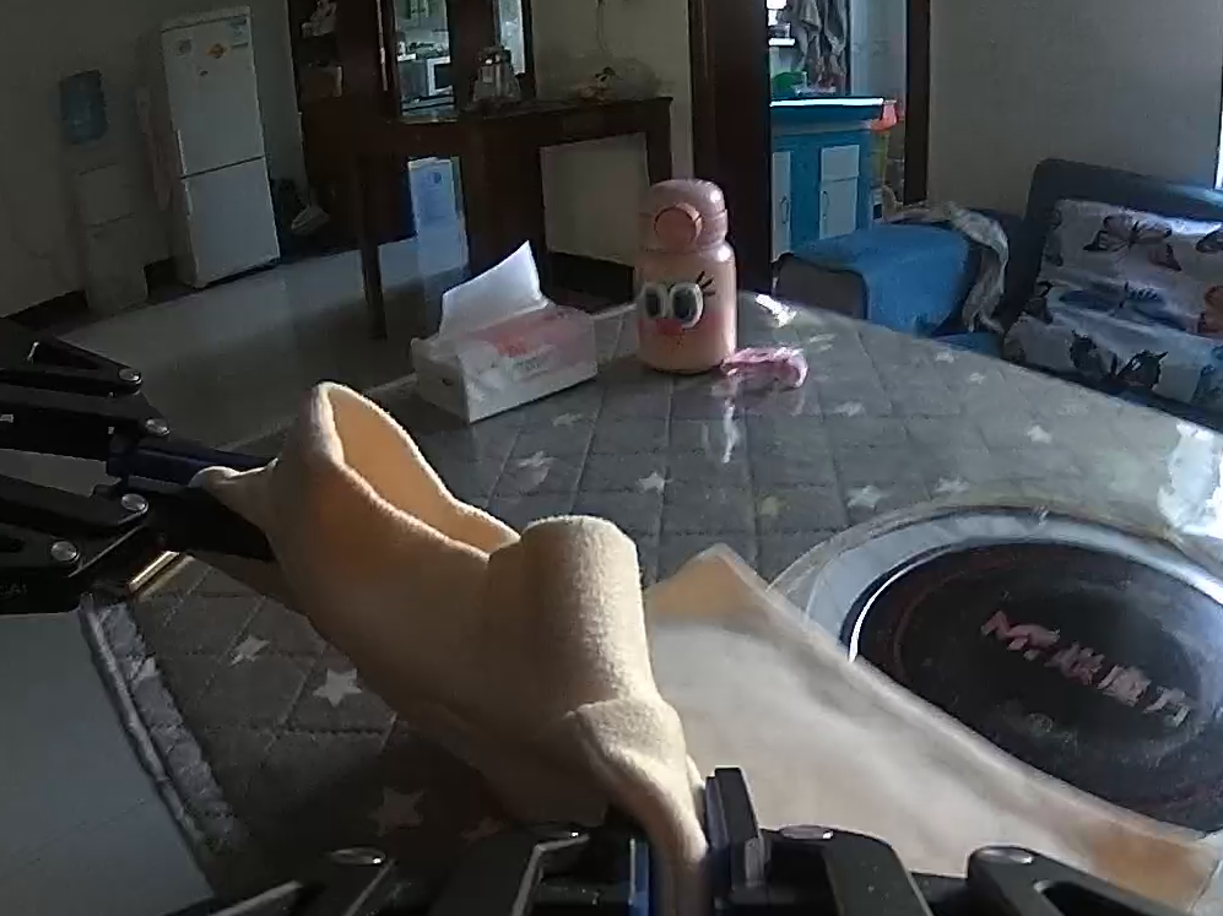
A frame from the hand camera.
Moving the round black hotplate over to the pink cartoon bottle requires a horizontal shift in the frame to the left.
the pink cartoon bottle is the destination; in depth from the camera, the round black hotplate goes farther
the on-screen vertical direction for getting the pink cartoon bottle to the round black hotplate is down
